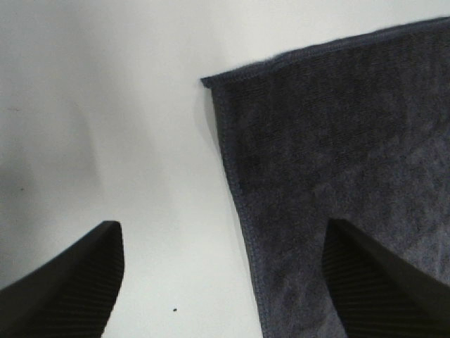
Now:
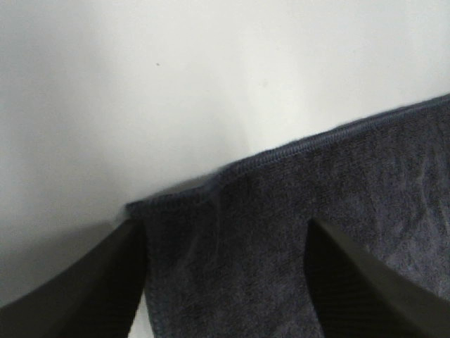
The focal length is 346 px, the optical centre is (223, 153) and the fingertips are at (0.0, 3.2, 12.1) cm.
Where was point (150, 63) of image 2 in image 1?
out of view
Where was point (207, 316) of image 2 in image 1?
[263, 164]
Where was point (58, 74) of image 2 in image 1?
out of view
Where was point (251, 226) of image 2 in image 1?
[298, 104]
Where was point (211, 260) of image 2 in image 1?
[267, 125]
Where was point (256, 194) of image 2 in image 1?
[303, 79]
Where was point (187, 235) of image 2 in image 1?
[248, 102]
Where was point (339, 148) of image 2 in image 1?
[377, 49]
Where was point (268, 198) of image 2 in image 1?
[313, 84]
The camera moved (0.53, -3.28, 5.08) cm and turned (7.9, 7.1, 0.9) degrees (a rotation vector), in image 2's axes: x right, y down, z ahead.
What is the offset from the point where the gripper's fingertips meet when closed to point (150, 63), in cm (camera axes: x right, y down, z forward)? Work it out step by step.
Same point in image 1: out of view, so can't triangulate
Depth ~ 12.4 cm
Right of the camera = (x - centre x) * depth / focal length = (150 - 223) * 12.4 / 346 = -2.6 cm
Down from the camera = (y - centre y) * depth / focal length = (63 - 153) * 12.4 / 346 = -3.2 cm
From the fingertips = (right, down, depth) - fingertips = (-2.6, -3.2, 12.4) - (0.0, 3.2, 12.1) = (-2.6, -6.4, 0.3) cm
Would closing now pinch that exact spot? no
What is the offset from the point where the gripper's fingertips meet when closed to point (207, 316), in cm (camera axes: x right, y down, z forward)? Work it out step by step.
Same point in image 1: (263, 164)
Lens distortion: small
Without the rotation = (263, 164) rotated by (-7.9, -7.1, -0.9) degrees = (221, 212)
Parallax in y = 212 - 316 = -104 px
Pixels from centre = 212 - 153 = 59 px
Depth = (focal length * move down - pixels from centre * move ahead) / parallax = (346 * (-3.28) - 59 * 5.08) / (-104) = (-1134.88 - 299.72) / (-104) = -1434.6 / (-104) = 13.8 cm
Right of the camera = (x - centre x) * depth / focal length = (207 - 223) * 13.8 / 346 = -0.6 cm
Down from the camera = (y - centre y) * depth / focal length = (316 - 153) * 13.8 / 346 = 6.5 cm
From the fingertips = (right, down, depth) - fingertips = (-0.6, 6.5, 13.8) - (0.0, 3.2, 12.1) = (-0.6, 3.3, 1.7) cm
Would closing now pinch that exact spot? no
